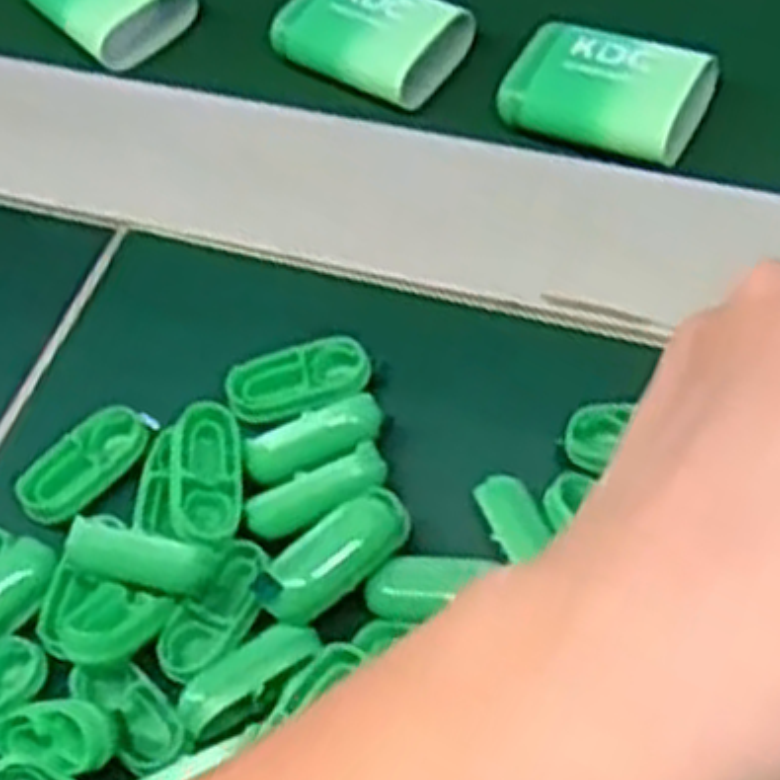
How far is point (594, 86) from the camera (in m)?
0.390
